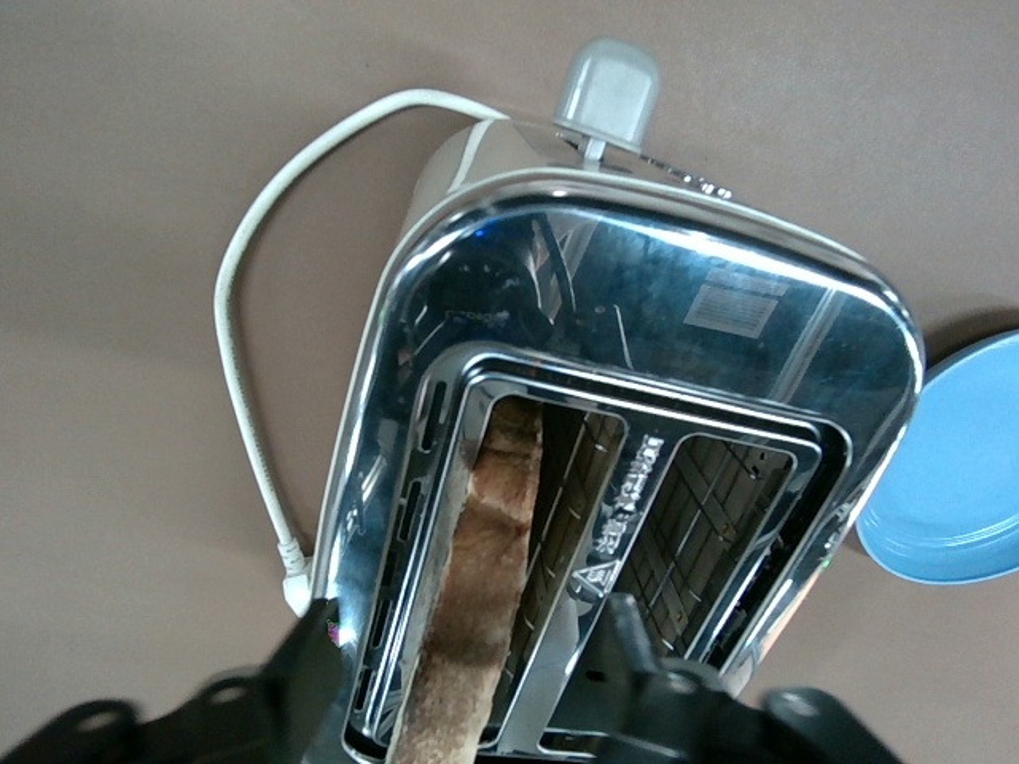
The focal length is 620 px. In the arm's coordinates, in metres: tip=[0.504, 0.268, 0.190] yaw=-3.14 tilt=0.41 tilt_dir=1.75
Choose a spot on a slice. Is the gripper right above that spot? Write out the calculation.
Slice: at (478, 591)
Going straight down, the gripper lands at: (475, 622)
Gap right in the image ≈ 0.002 m
Gap up in the image ≈ 0.027 m
Image right, in the arm's axes = (cos(yaw), sin(yaw)) = (cos(-3.14), sin(-3.14)) = (-1.000, -0.002)
Image up, in the arm's axes = (-sin(yaw), cos(yaw)) = (0.002, -1.000)
Move = gap right * image right + gap up * image up = 0.002 * (-1.000, -0.002) + 0.027 * (0.002, -1.000) = (-0.002, -0.027) m
New position = tip + move = (0.504, 0.268) + (-0.002, -0.027) = (0.502, 0.241) m
Length of the move = sqrt((-0.002)^2 + (-0.027)^2) = 0.027 m
Lined up (within 0.02 m)? 0.027 >= 0.02, so no
